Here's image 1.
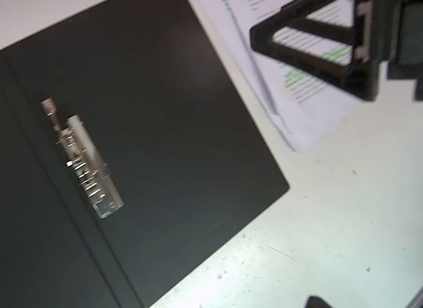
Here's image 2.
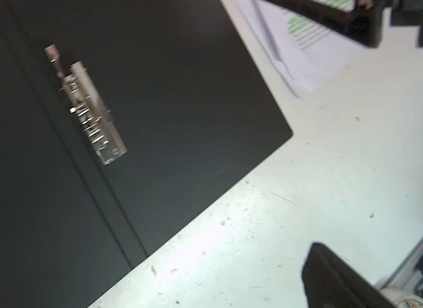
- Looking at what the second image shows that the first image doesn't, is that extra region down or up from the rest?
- down
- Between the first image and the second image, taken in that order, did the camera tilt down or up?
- down
